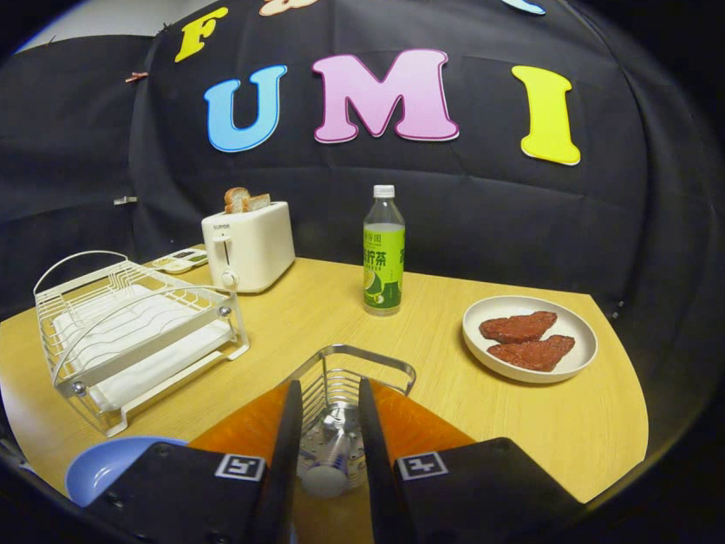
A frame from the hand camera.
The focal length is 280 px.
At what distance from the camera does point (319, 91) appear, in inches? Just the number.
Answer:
22.6
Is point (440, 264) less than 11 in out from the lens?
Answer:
No
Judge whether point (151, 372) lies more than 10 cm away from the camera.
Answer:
Yes
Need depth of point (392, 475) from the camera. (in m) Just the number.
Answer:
0.062
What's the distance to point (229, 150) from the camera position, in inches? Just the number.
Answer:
28.1
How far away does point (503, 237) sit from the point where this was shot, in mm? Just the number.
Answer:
598
